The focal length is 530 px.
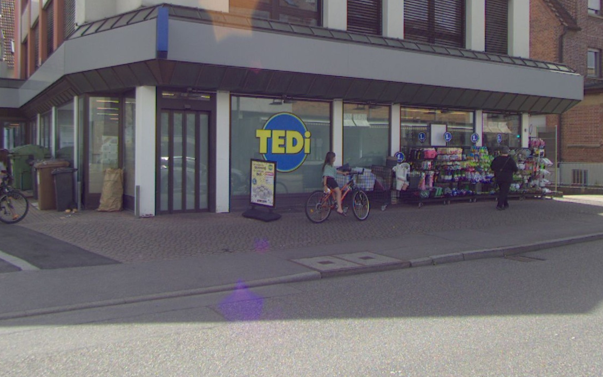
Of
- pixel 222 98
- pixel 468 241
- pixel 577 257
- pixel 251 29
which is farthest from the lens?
pixel 222 98

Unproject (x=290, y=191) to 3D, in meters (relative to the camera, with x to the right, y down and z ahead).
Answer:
(-0.28, 0.07, 12.46)

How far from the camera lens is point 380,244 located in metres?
9.09

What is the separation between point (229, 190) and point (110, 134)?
2.98m

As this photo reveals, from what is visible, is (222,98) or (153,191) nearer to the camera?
(153,191)

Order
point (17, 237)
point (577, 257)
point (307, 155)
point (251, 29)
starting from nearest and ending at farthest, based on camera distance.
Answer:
point (17, 237) < point (577, 257) < point (251, 29) < point (307, 155)

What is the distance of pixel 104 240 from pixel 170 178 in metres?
2.88

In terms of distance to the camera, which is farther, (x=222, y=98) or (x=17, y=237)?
(x=222, y=98)

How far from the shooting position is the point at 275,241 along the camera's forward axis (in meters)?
8.83

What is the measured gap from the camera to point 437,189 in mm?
14327

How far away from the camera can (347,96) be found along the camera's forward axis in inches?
522

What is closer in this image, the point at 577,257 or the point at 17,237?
the point at 17,237

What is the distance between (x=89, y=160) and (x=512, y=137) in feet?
42.0

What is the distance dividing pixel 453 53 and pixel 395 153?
9.33 feet

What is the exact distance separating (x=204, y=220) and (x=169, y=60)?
299 centimetres

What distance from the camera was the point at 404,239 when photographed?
931cm

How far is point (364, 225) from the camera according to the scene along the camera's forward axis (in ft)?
34.7

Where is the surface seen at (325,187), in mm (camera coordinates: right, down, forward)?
(461, -18, 10826)

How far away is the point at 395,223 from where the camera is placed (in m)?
10.8

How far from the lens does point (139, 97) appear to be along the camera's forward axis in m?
10.2

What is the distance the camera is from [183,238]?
28.4 ft

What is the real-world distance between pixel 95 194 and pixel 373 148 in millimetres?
6899

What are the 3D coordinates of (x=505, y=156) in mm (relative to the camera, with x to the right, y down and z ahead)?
(5157, -785, 13969)
